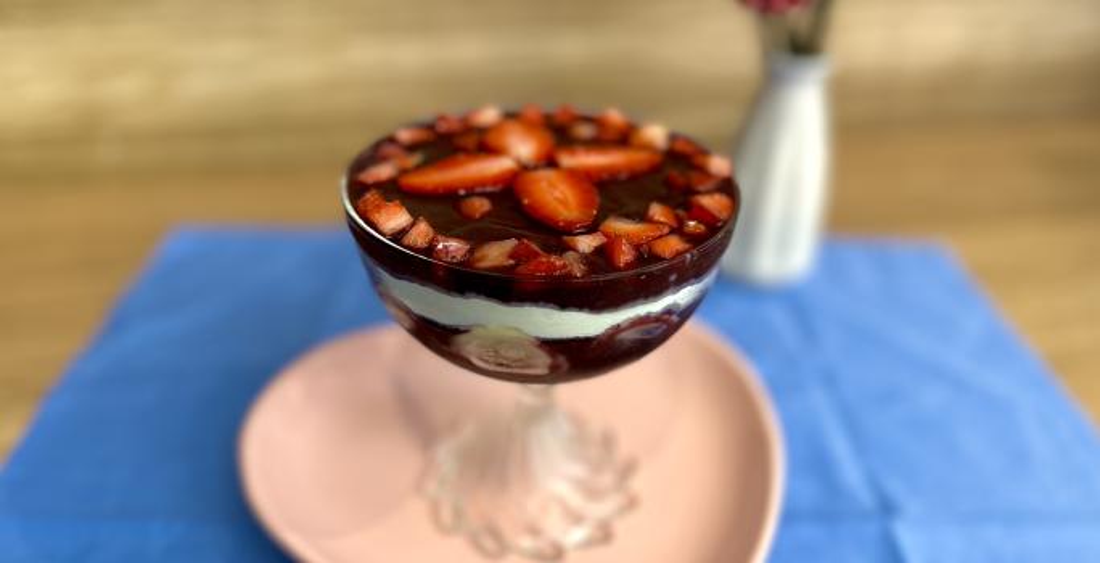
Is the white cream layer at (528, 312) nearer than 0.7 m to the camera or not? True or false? True
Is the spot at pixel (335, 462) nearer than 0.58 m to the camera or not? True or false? True
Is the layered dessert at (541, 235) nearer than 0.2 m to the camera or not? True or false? False
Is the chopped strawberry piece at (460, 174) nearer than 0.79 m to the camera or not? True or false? True
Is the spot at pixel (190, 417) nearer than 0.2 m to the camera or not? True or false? False
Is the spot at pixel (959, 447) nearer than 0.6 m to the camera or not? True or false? True
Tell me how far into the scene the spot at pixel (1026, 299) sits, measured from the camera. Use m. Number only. 0.532
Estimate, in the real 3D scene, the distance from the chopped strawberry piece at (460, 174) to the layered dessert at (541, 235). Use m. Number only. 0.039
